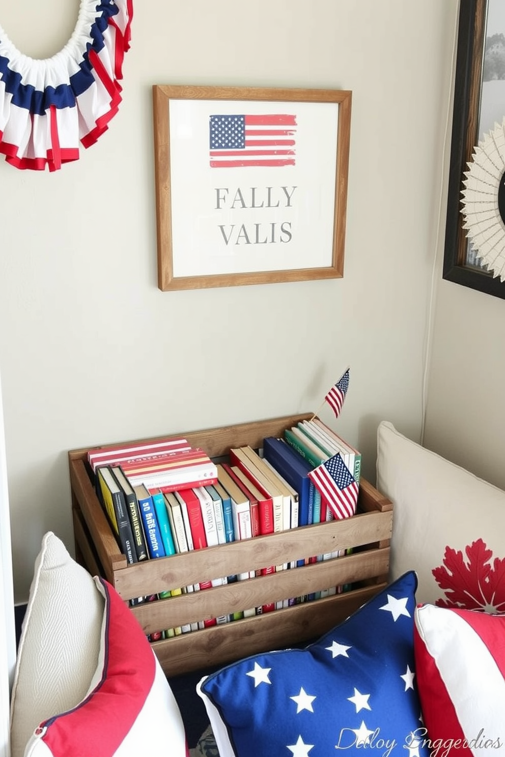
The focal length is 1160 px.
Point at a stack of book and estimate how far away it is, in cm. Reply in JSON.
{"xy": [215, 500], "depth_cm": 163.8}
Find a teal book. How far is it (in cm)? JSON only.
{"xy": [310, 459], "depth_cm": 175.6}
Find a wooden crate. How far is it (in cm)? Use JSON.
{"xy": [239, 561], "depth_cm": 164.3}
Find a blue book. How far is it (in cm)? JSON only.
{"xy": [292, 474], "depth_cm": 171.8}
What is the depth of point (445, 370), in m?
1.891
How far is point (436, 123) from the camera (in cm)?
181.1
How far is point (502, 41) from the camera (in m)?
1.643
